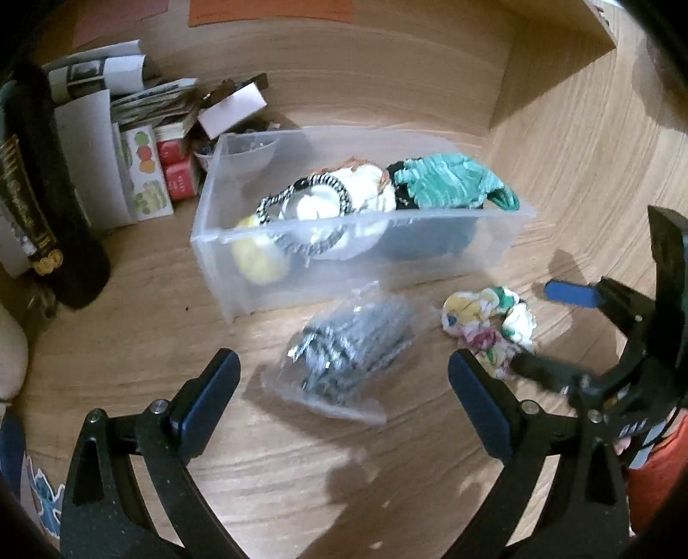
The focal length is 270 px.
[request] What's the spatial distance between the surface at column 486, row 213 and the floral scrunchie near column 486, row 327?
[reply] 8 cm
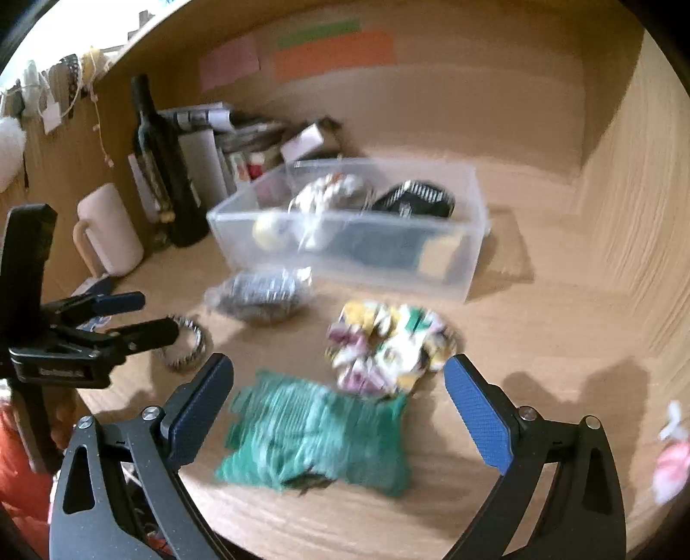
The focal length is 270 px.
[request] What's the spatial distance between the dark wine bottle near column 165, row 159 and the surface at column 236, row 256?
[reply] 20 cm
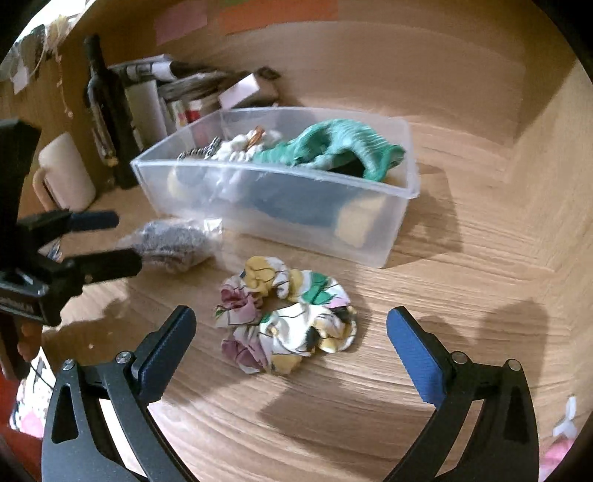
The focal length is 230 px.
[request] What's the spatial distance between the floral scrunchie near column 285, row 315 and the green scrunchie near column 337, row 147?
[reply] 11 cm
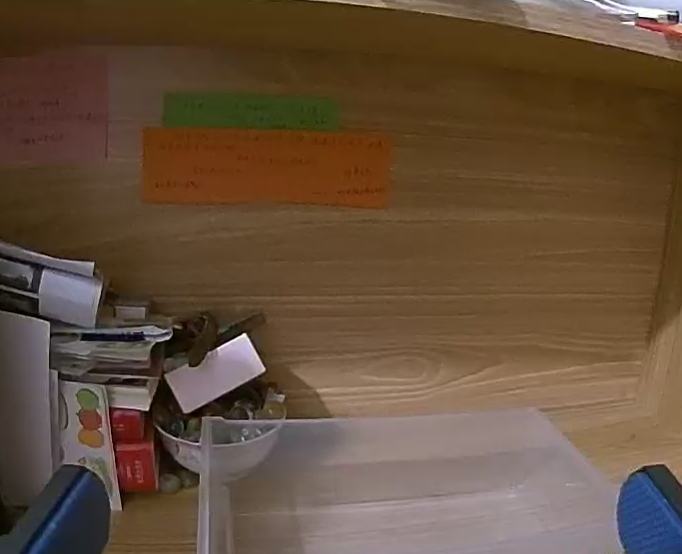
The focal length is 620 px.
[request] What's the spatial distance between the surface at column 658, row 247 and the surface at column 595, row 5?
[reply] 38 cm
